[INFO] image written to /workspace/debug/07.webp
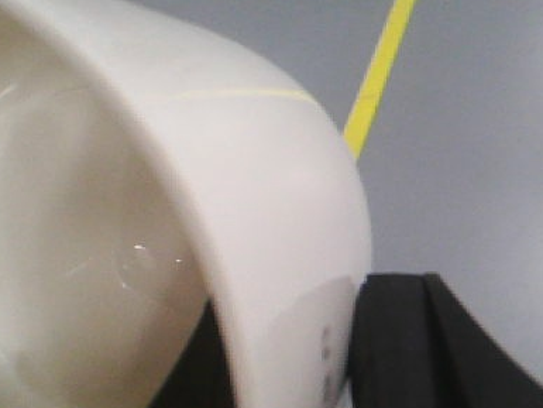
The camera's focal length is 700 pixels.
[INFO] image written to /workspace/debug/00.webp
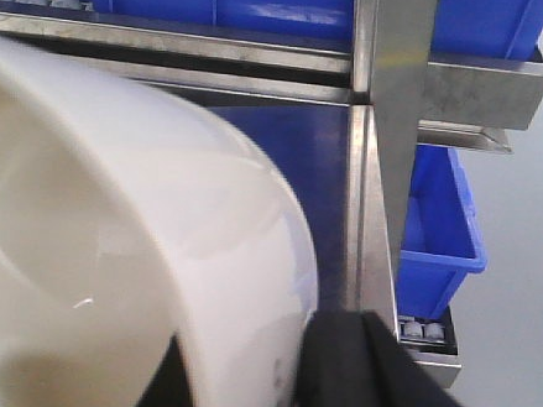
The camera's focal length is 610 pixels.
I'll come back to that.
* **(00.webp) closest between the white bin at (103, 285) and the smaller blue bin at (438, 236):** The white bin.
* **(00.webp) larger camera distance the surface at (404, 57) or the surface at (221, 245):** The surface at (404, 57).
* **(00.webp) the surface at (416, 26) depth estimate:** 48.3 cm.
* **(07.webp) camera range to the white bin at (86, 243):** 17.2 cm.
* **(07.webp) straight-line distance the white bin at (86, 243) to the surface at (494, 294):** 117.4 cm.
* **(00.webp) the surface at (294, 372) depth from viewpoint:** 10.4 cm.
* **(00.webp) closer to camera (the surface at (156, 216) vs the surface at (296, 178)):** The surface at (156, 216).
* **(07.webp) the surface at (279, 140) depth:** 11.6 cm.
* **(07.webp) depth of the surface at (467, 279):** 127.4 cm.
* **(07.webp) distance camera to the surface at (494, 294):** 124.9 cm.
